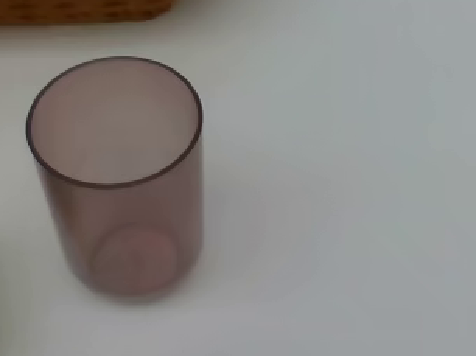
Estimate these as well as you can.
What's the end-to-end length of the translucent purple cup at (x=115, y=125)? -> close to 4.1 inches
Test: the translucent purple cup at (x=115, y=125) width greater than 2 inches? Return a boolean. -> True
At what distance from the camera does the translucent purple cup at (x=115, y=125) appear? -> The translucent purple cup at (x=115, y=125) sits about 16.0 inches away.
